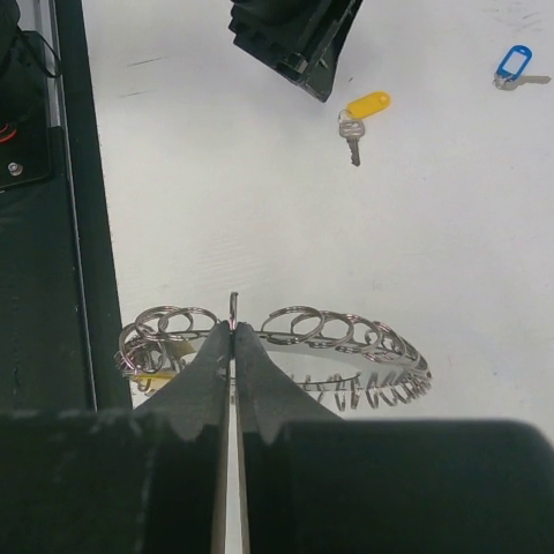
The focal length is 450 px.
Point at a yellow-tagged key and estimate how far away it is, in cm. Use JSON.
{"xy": [377, 100], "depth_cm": 45.6}
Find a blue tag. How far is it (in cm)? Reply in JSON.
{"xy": [508, 74], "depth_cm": 45.1}
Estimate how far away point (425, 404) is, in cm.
36.5
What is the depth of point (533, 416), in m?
0.356
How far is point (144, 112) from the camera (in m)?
0.475
